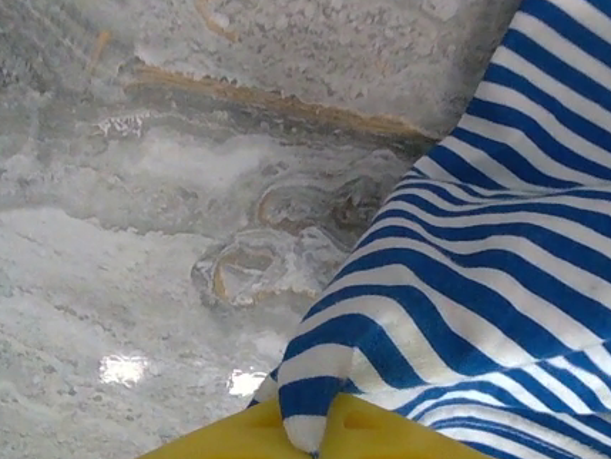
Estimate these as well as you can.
### Which has more distance from the camera: the spot at pixel <238, 368> or the spot at pixel <503, 243>?
In terms of distance to the camera, between the spot at pixel <503, 243> and the spot at pixel <238, 368> the larger belongs to the spot at pixel <238, 368>.

### How far is the spot at pixel <567, 425> from where the picture was taken?
In camera coordinates, the spot at pixel <567, 425> has a depth of 173 millimetres.

### Please verify whether the lens is less than 70 millimetres from the spot at pixel <502, 62>.
Nope

### Find the real distance, not the image one, between the spot at pixel <238, 368> and the spot at pixel <295, 389>.
The direct distance between the spot at pixel <238, 368> and the spot at pixel <295, 389> works out to 101 millimetres.

